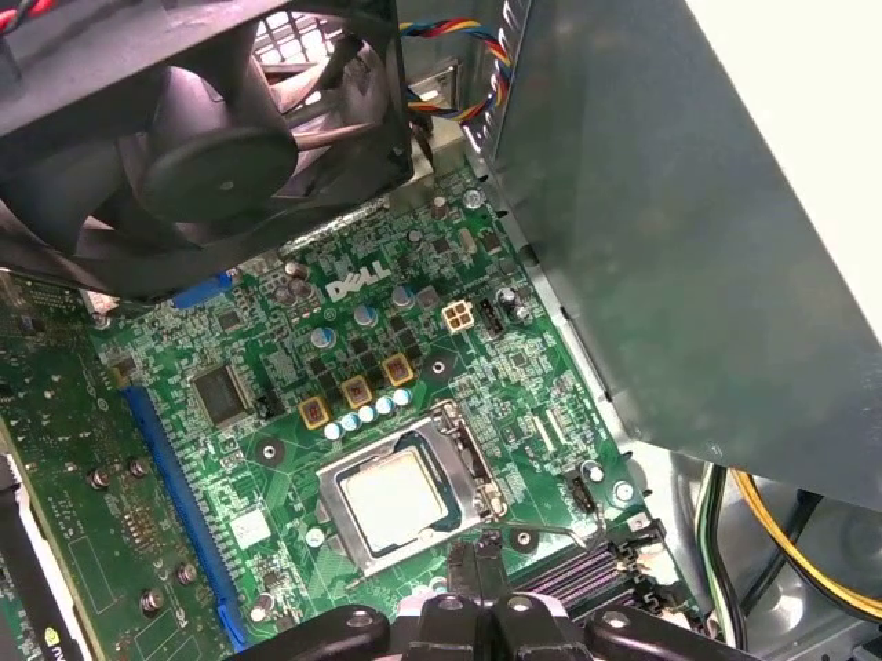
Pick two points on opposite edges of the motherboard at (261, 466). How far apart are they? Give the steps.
Physical size: about 18.5 cm
Endpoints: (41, 520), (588, 388)
Size in the image = sqrt((588 - 41)^2 + (520 - 388)^2) = 563 px
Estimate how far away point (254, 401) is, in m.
0.211
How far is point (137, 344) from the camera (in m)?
0.220
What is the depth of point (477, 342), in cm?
22.1
